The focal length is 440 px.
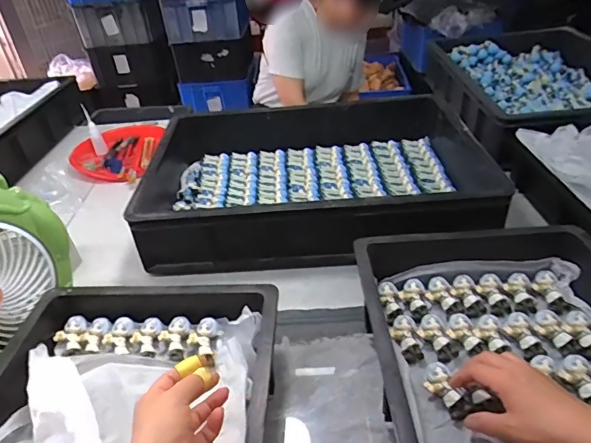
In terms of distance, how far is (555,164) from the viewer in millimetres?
672

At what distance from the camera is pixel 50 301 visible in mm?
561

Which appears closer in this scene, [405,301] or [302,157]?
[405,301]

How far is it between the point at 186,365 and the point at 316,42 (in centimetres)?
101.8

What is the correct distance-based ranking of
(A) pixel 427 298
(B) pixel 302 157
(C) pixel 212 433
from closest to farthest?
1. (C) pixel 212 433
2. (A) pixel 427 298
3. (B) pixel 302 157

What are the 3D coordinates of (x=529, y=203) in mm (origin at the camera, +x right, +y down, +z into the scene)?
(368, -29, 709)

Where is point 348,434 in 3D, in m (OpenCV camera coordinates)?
(0.057, 0.231, 0.478)

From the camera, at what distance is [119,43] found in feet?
6.928

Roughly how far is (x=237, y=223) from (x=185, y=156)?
0.349 meters

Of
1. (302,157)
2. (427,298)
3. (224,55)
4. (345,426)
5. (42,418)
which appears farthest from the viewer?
(224,55)

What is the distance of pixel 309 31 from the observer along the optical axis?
3.894 ft

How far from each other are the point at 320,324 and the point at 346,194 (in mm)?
282

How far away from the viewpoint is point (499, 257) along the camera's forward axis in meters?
0.593

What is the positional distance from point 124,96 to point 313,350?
2080mm

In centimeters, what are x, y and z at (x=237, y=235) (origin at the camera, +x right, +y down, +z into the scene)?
(-9.0, 2.2, 68.6)

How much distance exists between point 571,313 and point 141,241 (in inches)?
23.21

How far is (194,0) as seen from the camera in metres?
1.883

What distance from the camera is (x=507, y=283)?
58.7 centimetres

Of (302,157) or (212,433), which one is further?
(302,157)

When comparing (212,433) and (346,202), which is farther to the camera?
(346,202)

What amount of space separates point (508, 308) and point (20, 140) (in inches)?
40.99

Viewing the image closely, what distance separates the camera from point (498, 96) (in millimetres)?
883

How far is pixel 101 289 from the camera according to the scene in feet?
1.899
